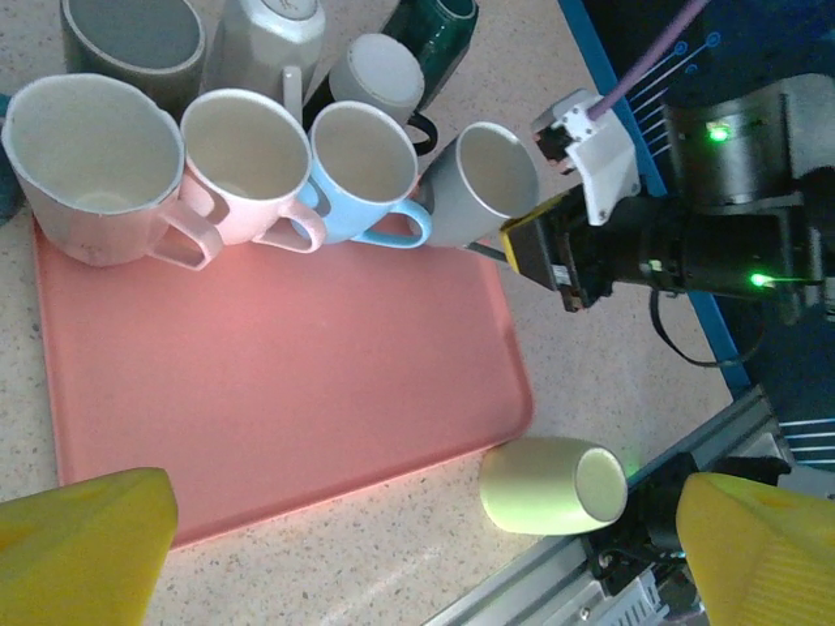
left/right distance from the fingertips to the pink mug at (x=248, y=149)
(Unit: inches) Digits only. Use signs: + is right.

-4.8

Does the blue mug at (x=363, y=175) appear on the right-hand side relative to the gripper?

nope

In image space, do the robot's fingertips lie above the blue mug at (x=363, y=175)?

nope

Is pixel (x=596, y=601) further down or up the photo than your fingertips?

down

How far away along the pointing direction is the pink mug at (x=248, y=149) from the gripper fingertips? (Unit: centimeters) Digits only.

29.2

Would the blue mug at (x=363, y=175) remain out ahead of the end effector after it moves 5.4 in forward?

yep

